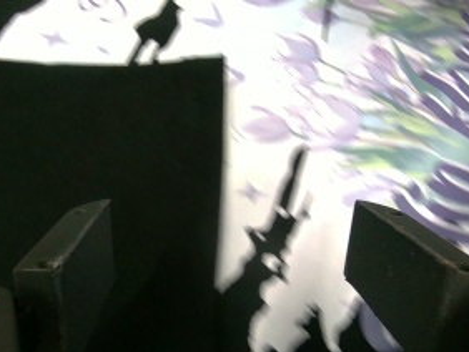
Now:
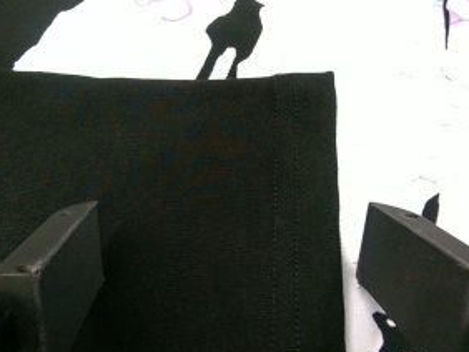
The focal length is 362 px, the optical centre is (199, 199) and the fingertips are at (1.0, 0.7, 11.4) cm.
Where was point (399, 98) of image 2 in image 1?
[282, 77]
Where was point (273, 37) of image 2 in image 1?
[186, 31]
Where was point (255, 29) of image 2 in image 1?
[171, 24]
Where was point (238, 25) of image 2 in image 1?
[160, 23]
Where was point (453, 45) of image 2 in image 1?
[330, 38]
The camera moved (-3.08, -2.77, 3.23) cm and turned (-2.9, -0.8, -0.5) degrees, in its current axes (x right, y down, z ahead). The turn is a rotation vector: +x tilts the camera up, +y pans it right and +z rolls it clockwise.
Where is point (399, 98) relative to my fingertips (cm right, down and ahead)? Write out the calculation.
Match in image 1: (282, 77)
Lens distortion: small
Without the rotation = (282, 77) rotated by (2.9, 0.8, 0.5) degrees = (290, 57)
Parallax in x = 290 - 399 = -109 px
Pixels from centre = 290 - 199 = 91 px
Depth = (focal length * move right - pixels from centre * move ahead) / parallax = (362 * (-3.08) - 91 * 3.23) / (-109) = (-1114.96 - 293.93) / (-109) = -1408.89 / (-109) = 12.9 cm
Right of the camera = (x - centre x) * depth / focal length = (399 - 199) * 12.9 / 362 = 7.1 cm
Down from the camera = (y - centre y) * depth / focal length = (98 - 199) * 12.9 / 362 = -3.6 cm
From the fingertips = (right, down, depth) - fingertips = (7.1, -3.6, 12.9) - (1.0, 0.7, 11.4) = (6.1, -4.3, 1.5) cm
Between the fingers? no
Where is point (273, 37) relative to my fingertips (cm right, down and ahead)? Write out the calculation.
Match in image 1: (186, 31)
Lens distortion: small
Without the rotation = (186, 31) rotated by (2.9, 0.8, 0.5) degrees = (192, 8)
Parallax in x = 192 - 273 = -81 px
Pixels from centre = 192 - 199 = -7 px
Depth = (focal length * move right - pixels from centre * move ahead) / parallax = (362 * (-3.08) - (-7) * 3.23) / (-81) = (-1114.96 - (-22.61)) / (-81) = -1092.35 / (-81) = 13.5 cm
Right of the camera = (x - centre x) * depth / focal length = (273 - 199) * 13.5 / 362 = 2.8 cm
Down from the camera = (y - centre y) * depth / focal length = (37 - 199) * 13.5 / 362 = -6.0 cm
From the fingertips = (right, down, depth) - fingertips = (2.8, -6.0, 13.5) - (1.0, 0.7, 11.4) = (1.8, -6.7, 2.1) cm
Between the fingers? no
